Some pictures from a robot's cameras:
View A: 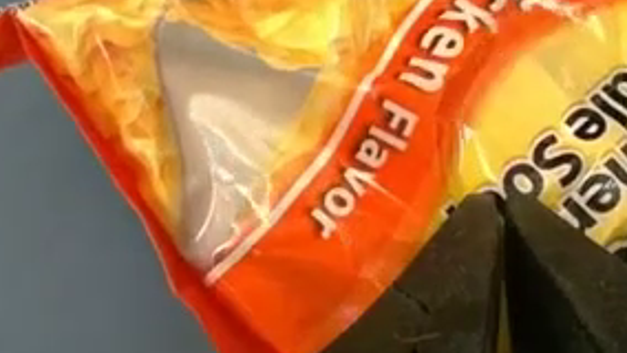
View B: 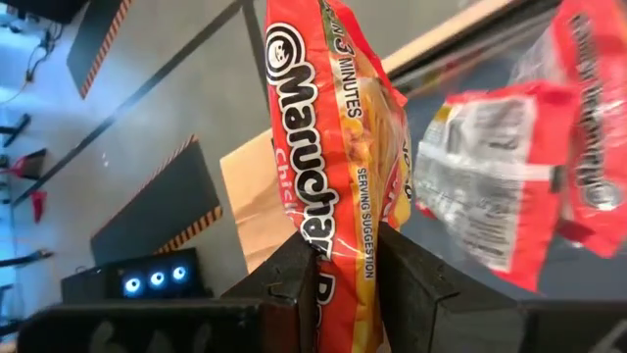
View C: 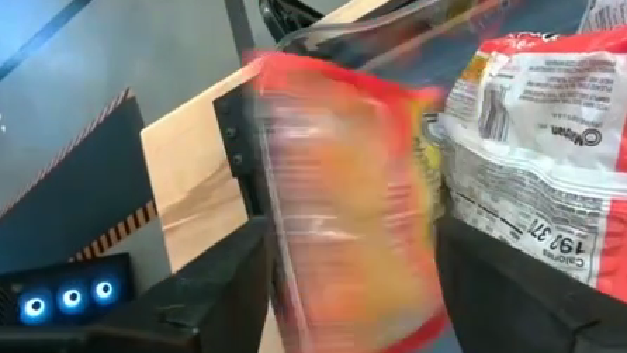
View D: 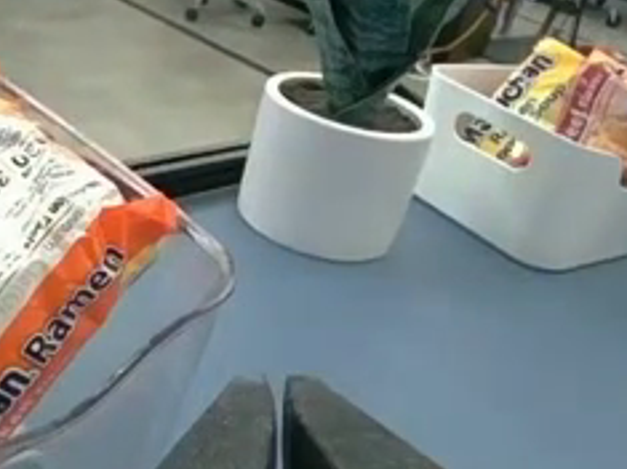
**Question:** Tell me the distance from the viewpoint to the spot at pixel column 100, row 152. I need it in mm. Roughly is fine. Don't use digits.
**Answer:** Two hundred forty-three millimetres.

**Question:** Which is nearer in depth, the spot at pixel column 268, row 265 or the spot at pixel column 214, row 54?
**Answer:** The spot at pixel column 268, row 265.

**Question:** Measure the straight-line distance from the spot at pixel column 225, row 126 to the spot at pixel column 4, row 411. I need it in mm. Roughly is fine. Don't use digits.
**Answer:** Two thousand eight hundred four millimetres.

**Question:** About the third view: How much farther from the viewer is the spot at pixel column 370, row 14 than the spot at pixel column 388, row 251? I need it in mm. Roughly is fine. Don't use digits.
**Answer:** One hundred ten millimetres.

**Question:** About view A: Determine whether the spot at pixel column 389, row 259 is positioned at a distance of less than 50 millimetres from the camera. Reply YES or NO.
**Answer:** NO.

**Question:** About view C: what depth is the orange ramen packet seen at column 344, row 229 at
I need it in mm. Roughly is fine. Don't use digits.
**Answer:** One hundred sixty-three millimetres.

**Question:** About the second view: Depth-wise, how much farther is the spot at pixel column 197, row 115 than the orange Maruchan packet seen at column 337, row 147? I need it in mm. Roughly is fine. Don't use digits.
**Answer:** One thousand six hundred twenty-four millimetres.

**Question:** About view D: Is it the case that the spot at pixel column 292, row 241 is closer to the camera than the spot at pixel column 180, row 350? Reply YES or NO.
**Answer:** NO.

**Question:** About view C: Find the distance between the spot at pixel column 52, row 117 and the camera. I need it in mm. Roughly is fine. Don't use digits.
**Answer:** One thousand nine hundred forty-eight millimetres.

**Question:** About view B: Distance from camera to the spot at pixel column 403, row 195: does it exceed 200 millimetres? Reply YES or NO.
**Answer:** NO.

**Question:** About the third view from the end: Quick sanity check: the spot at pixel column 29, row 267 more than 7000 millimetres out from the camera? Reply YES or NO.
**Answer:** NO.

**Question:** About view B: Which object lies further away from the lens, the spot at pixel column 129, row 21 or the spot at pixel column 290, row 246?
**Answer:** The spot at pixel column 129, row 21.

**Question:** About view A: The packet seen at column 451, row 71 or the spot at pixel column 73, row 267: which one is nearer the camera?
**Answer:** The packet seen at column 451, row 71.

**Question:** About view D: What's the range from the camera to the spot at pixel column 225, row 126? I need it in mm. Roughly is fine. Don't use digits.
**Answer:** Two thousand nine hundred seventy-eight millimetres.

